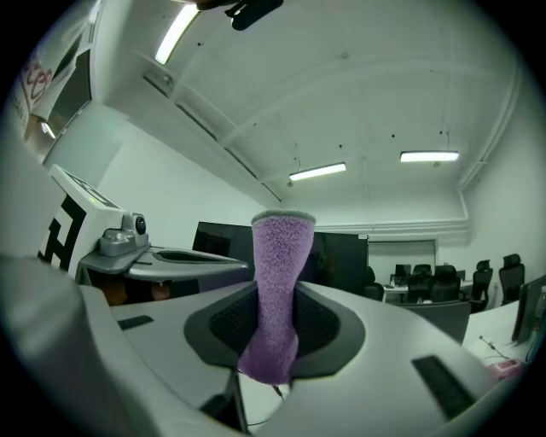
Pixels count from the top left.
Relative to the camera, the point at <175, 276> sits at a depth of 6 cm.
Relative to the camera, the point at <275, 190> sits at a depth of 420 cm.
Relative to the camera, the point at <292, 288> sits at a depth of 9 cm.
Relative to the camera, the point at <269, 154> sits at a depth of 297 cm.
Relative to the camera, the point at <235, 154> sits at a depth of 309 cm.
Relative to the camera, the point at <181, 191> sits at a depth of 196 cm.
